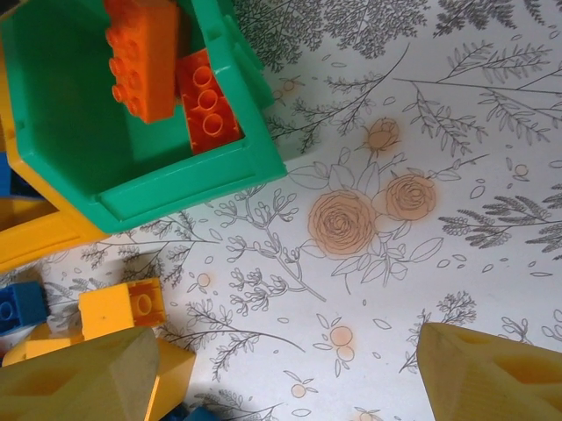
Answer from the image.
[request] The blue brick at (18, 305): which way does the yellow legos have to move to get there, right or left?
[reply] left
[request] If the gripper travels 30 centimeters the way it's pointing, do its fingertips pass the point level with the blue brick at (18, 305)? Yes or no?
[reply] yes
